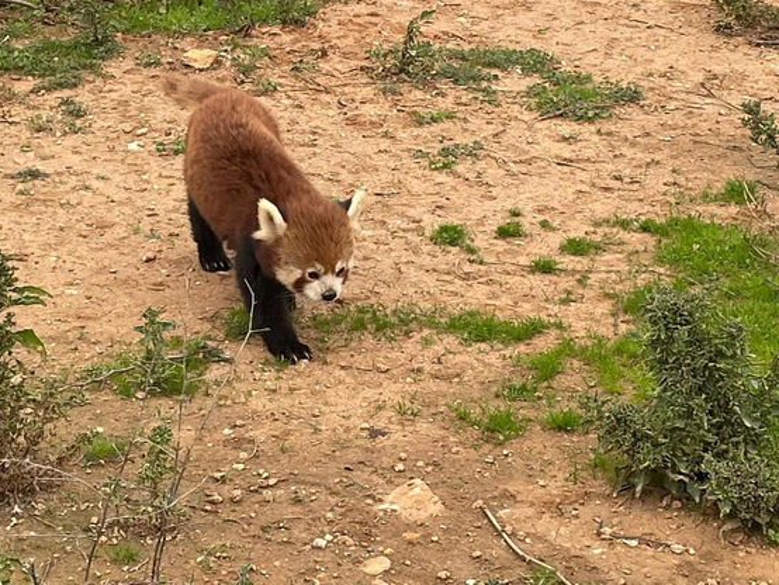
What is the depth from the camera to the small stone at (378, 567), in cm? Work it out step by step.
Opposite edges: (361, 570), (391, 563)
True size parallel to the image plane ≈ 12.6 cm
Size in pixels = √((391 - 361)² + (570 - 563)²) = 31 px
Focal length ≈ 1250 px
Depth = focal length · true size / size in pixels = 1250 · 12.6 / 31 = 508.1 cm
